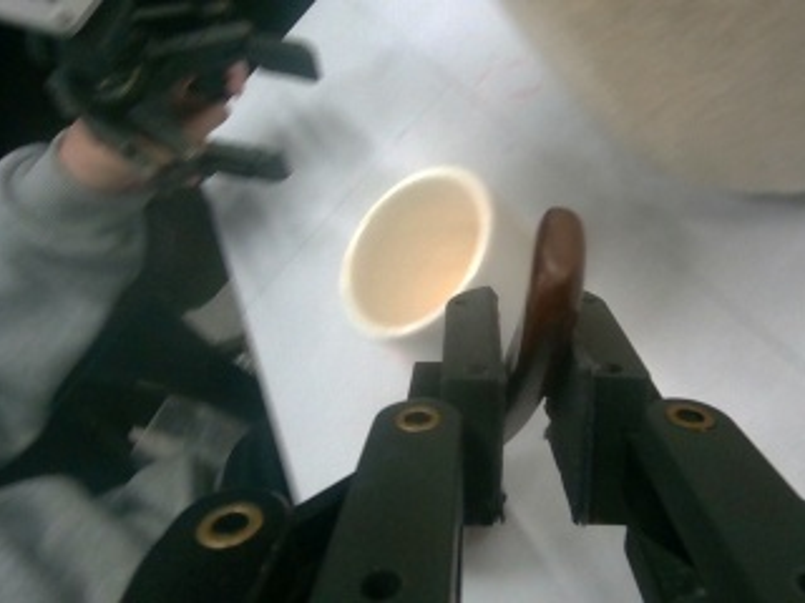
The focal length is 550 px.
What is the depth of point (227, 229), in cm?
41.2
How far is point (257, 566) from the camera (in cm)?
5.1
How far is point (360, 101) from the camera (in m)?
0.37
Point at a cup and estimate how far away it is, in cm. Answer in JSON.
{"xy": [418, 252], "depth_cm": 20.9}
